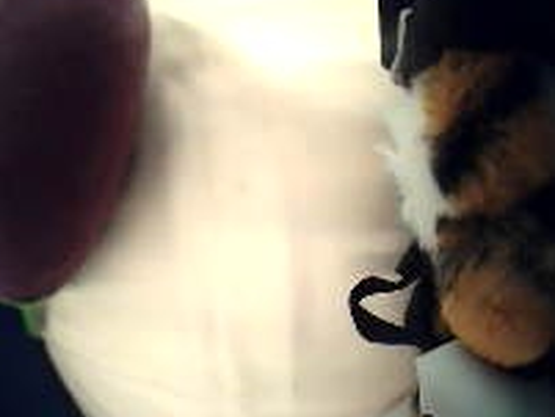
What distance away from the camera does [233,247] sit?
0.09m

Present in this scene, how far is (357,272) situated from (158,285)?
3.39 inches

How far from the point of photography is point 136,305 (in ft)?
0.27

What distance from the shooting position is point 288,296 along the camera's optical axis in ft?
0.28

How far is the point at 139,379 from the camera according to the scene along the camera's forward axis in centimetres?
7.9

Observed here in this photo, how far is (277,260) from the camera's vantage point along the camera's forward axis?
0.09m

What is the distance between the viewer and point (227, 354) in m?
0.08

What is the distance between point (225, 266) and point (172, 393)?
0.255 feet

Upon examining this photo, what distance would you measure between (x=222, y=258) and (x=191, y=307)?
2.7cm

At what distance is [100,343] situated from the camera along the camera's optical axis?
0.08 metres

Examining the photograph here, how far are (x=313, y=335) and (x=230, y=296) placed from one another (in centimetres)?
3.9

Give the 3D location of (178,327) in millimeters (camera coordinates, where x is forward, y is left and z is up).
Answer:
(83, 42, -56)

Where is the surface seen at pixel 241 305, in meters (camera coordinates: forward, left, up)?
(0.084, 0.013, -0.041)

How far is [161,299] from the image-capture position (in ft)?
0.27

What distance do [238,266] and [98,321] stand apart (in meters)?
0.09

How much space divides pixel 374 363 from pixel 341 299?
3.7 cm

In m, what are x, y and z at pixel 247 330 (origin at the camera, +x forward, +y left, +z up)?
(0.084, 0.010, -0.052)

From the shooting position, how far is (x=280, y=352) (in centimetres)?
8.3
